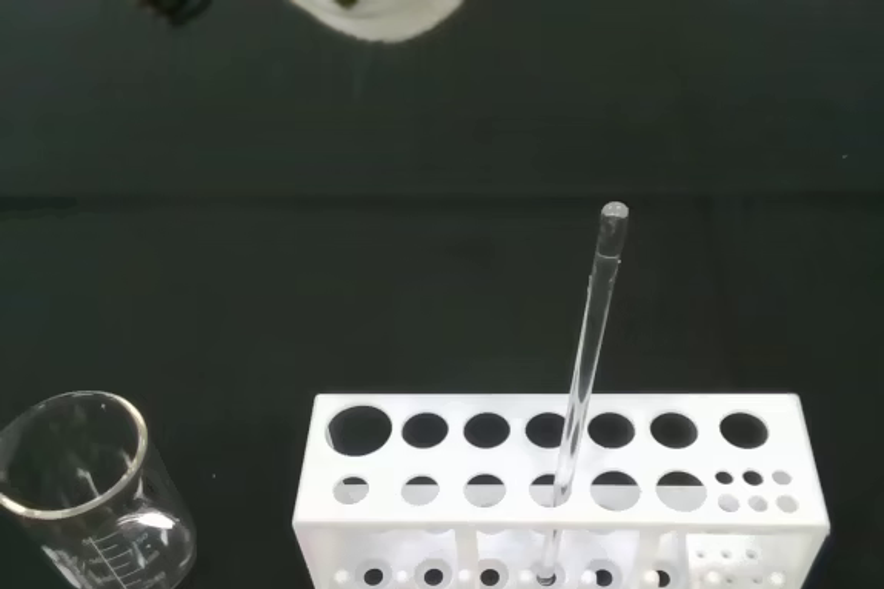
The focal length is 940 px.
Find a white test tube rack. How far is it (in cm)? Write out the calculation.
Pixel: (732, 480)
Endpoints: (295, 532), (824, 537)
Span in the image = √((824 - 295)² + (537 - 532)²) = 529 px
Actual span ≈ 22.5 cm
Depth = focal length × actual span / span in the image = 940 × 22.5 / 529 = 40.0 cm
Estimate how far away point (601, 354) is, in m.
0.576
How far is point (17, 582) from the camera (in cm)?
48.3
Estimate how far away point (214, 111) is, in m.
0.745
